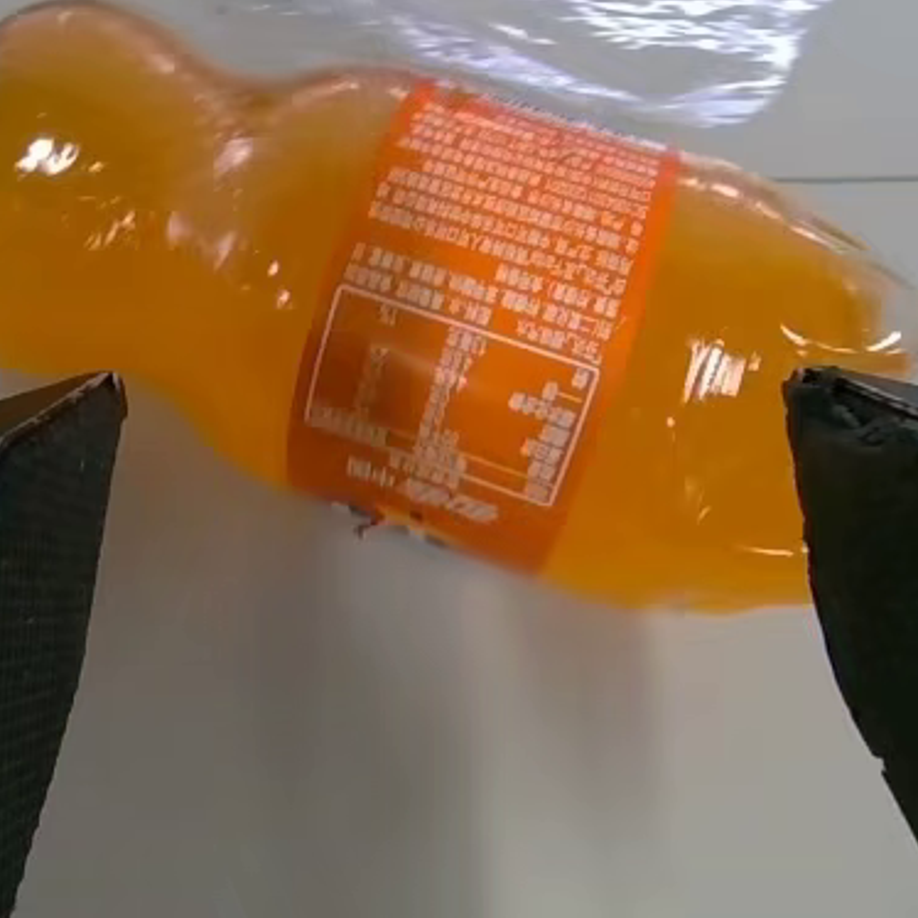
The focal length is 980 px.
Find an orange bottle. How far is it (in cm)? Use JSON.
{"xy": [509, 330], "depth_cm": 10.8}
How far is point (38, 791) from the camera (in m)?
0.074
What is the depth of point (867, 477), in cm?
8.2
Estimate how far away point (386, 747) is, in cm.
11.8
